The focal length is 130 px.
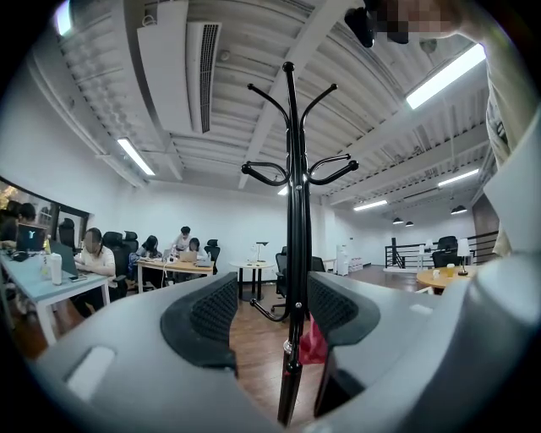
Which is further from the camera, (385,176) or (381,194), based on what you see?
(381,194)

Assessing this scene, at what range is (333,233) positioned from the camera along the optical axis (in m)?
4.123

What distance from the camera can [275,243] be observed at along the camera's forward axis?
3468 mm

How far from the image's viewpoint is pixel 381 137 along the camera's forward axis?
1.446 m

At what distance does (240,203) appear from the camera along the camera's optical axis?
3.377 metres

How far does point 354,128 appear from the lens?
1625 millimetres

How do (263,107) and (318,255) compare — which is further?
(318,255)

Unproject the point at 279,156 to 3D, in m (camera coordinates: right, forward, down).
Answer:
(0.148, 2.539, -1.197)

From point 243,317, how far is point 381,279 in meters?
3.872

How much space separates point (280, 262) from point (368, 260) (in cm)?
455.8

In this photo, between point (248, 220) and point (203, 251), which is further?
point (248, 220)

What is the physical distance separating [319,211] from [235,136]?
3.515m

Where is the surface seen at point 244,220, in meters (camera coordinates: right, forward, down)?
(-0.728, 3.325, 0.188)

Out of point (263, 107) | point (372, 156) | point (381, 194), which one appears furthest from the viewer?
point (381, 194)

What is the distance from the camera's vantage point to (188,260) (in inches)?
77.32

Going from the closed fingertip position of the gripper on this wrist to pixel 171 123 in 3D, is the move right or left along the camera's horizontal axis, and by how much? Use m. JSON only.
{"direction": "left", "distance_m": 1.403}

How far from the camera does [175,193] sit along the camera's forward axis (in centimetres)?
286.7

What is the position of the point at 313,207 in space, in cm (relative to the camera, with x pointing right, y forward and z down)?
(140.1, 426.4, -19.1)

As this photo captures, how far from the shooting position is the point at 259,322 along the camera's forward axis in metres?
1.525

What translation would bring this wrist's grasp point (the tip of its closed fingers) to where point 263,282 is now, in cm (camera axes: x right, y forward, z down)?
(-24.9, 307.1, 179.7)

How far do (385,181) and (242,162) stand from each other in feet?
11.761

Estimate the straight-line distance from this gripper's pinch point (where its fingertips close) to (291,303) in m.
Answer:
0.178

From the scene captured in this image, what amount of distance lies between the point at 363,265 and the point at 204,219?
19.225 ft

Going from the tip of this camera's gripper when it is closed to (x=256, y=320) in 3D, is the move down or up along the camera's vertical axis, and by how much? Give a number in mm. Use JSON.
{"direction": "down", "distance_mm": 1552}

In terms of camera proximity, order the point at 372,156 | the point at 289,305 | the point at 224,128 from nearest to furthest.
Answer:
the point at 289,305 → the point at 224,128 → the point at 372,156

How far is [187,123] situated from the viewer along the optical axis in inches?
52.16

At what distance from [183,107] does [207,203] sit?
233.4cm
